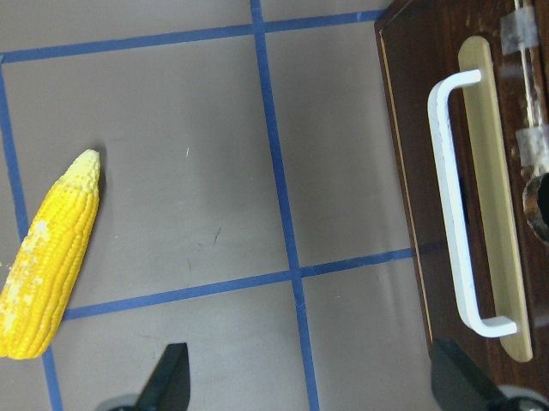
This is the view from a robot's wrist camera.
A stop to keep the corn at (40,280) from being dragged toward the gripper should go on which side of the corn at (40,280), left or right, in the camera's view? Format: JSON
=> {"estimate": "right"}
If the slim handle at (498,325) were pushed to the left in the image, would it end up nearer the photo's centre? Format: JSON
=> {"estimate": "yes"}
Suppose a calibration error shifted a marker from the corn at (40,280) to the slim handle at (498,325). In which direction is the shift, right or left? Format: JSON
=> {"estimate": "right"}
